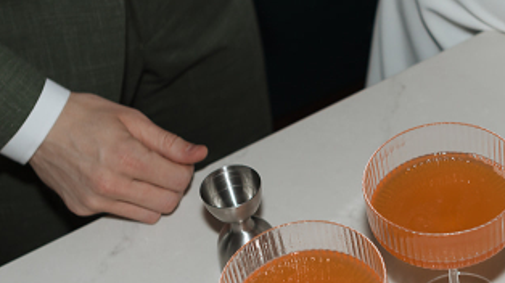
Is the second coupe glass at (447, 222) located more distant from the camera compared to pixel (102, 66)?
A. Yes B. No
B. No
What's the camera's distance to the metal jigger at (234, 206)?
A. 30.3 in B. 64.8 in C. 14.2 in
A. 30.3 in
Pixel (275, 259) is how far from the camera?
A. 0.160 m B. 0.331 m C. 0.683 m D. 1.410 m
C. 0.683 m
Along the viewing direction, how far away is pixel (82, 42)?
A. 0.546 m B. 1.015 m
B. 1.015 m
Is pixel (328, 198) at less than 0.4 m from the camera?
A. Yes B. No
B. No
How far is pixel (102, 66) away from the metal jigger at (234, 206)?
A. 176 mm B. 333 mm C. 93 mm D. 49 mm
B. 333 mm
